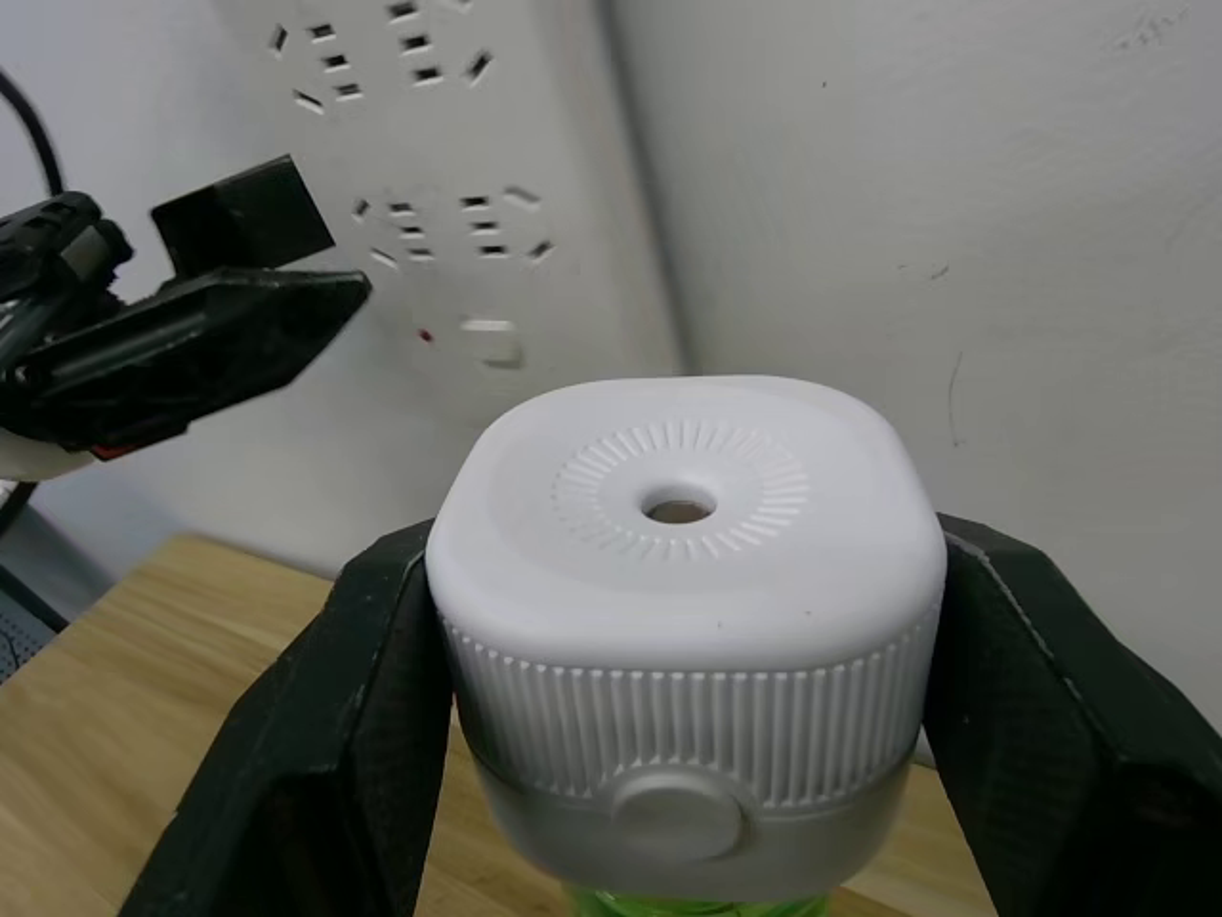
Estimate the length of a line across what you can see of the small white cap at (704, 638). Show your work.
Real size ~ 4.8 cm
Endpoints: (447, 638), (932, 638)
Size in the image = 932 - 447 = 485 px
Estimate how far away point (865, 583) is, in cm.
6.9
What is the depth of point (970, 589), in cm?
7.8
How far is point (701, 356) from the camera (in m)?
0.22
